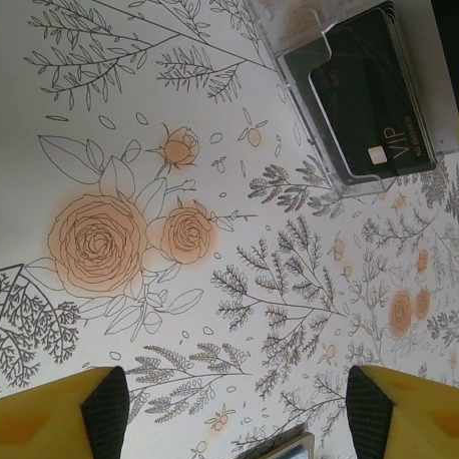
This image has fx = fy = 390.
1. Sanity check: how long is the dark card at 372,110 really? Round it.
approx. 8cm
2. How wide is the dark card at 372,110, for grasping purposes? Round it.
approx. 4cm
3. Which one is farther, camera-wise: the dark card at 372,110 or the flowered bench at 106,150?
the dark card
